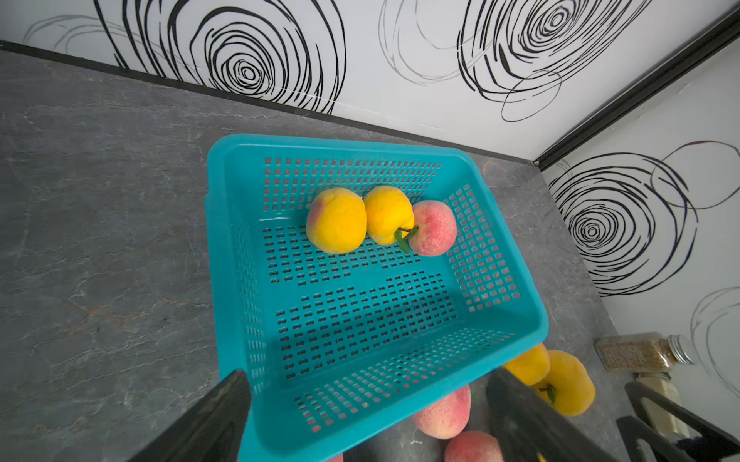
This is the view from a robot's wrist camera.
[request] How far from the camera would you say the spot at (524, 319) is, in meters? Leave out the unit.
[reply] 0.327
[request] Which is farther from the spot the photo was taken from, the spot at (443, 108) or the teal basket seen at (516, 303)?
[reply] spot at (443, 108)
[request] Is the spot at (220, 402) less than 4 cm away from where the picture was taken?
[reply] no
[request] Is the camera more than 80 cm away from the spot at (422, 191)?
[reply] no
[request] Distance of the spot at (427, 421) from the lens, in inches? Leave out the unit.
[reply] 10.5
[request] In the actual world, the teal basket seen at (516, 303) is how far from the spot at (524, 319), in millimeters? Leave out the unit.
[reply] 20
